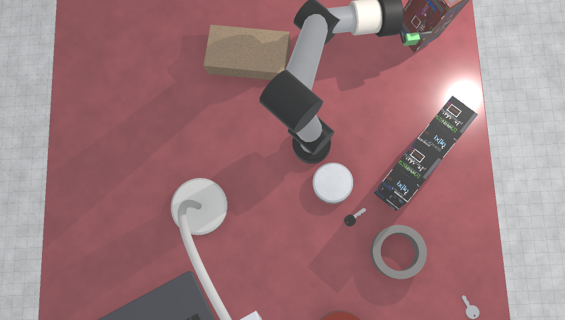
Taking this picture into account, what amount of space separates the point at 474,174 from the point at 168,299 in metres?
0.698

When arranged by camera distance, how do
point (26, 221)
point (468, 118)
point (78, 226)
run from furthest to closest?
point (26, 221) > point (78, 226) > point (468, 118)

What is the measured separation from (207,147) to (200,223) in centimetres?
17.0

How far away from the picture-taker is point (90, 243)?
3.749 feet

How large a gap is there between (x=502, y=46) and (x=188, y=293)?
1505 mm

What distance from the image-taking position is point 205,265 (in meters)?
1.117

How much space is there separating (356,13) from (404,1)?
10.43 inches

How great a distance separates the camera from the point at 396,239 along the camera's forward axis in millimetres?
1101

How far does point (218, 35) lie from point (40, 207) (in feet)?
3.868

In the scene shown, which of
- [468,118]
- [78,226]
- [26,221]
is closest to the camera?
[468,118]

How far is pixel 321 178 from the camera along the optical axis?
43.39 inches

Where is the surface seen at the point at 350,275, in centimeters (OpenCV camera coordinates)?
(14.1, 24.1, 109.2)

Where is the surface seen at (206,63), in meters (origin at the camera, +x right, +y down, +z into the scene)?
(-0.166, -0.213, 1.153)

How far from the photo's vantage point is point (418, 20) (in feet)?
3.446

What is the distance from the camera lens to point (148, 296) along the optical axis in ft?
3.607

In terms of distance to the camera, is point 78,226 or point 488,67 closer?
point 78,226

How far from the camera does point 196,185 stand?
1.135 m

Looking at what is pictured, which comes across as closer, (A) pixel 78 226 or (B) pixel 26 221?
(A) pixel 78 226

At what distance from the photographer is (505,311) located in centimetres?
105.8

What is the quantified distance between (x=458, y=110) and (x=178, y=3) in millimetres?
691

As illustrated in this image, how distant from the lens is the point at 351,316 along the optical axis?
3.378 feet

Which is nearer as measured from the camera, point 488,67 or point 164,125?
point 164,125

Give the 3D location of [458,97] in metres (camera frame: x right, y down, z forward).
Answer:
(0.388, -0.139, 1.154)
